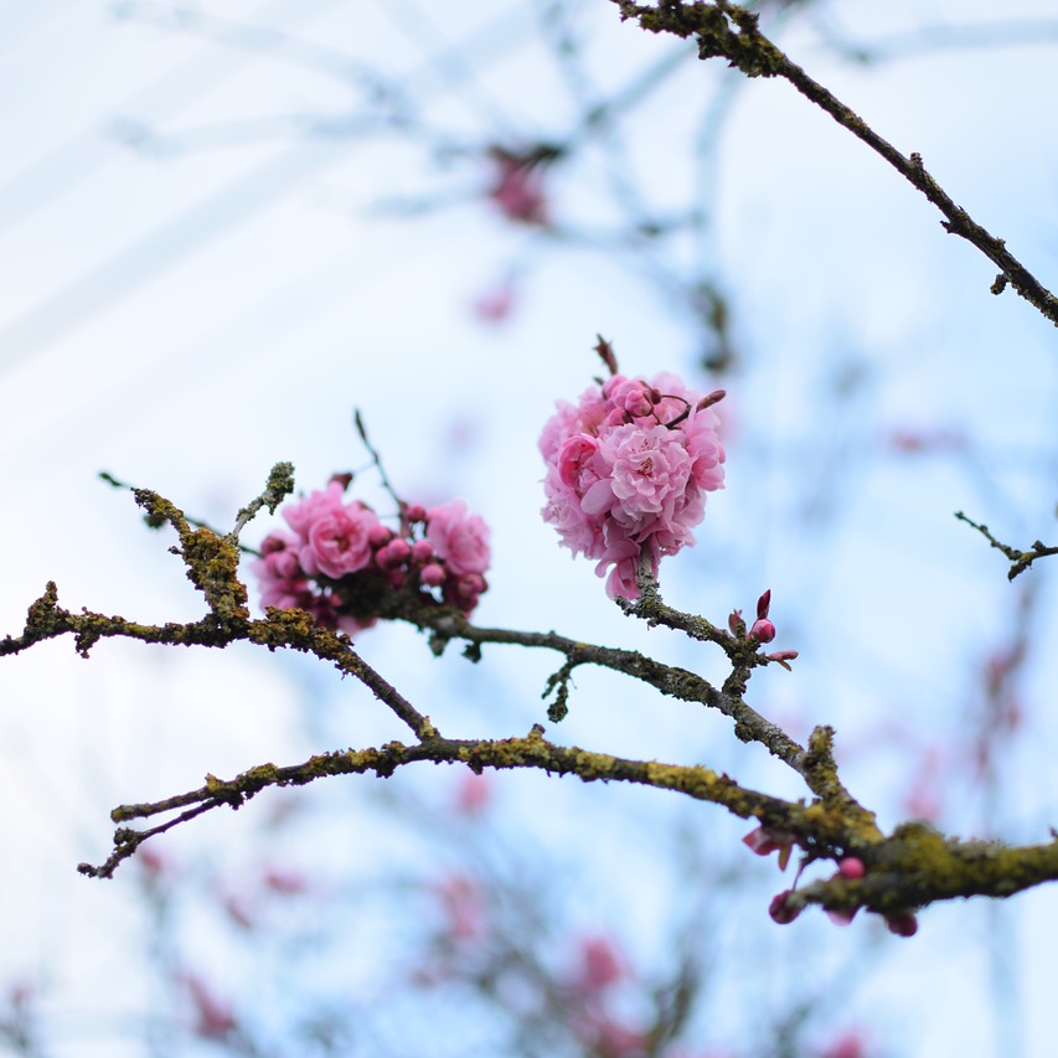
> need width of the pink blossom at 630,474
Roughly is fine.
6 cm
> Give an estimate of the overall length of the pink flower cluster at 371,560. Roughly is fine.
9 cm
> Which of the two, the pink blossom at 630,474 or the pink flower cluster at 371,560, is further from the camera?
the pink flower cluster
